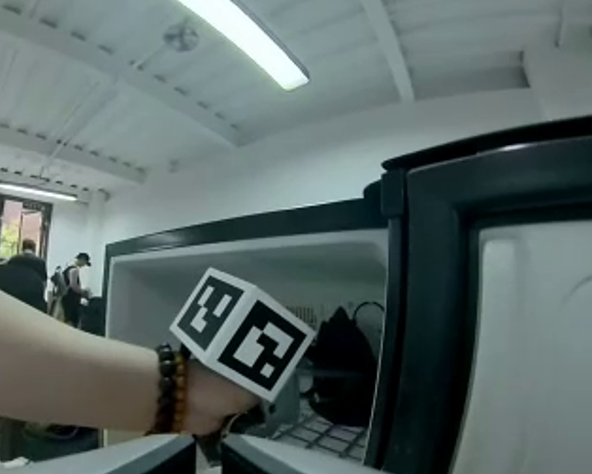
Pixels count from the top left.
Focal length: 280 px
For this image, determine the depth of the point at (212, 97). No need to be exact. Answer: 256cm.
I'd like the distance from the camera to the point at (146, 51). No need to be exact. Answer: 187cm.
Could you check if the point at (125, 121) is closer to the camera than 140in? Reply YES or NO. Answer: YES.
